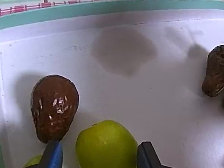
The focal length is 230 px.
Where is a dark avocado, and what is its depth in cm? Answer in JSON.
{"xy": [55, 107], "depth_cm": 13.9}
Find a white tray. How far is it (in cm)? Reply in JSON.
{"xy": [168, 25], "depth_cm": 22.5}
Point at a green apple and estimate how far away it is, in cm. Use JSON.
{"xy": [107, 158], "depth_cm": 10.9}
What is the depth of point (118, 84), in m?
0.187
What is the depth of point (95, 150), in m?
0.110
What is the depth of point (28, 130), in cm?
15.9
